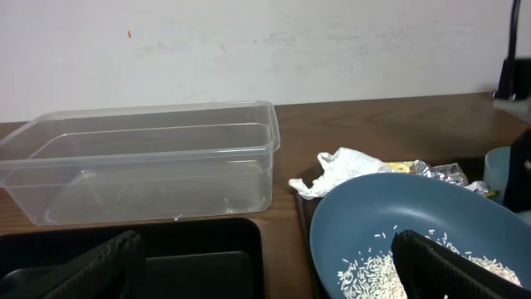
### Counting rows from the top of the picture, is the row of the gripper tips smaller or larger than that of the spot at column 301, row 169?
Larger.

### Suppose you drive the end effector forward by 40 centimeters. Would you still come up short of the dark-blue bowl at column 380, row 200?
No.

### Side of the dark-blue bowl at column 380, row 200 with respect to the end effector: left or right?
right

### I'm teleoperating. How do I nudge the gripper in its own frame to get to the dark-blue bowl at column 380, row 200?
13.0 centimeters right / 11.7 centimeters down / 18.3 centimeters forward.

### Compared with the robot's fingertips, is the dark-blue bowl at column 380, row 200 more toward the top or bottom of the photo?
Top.

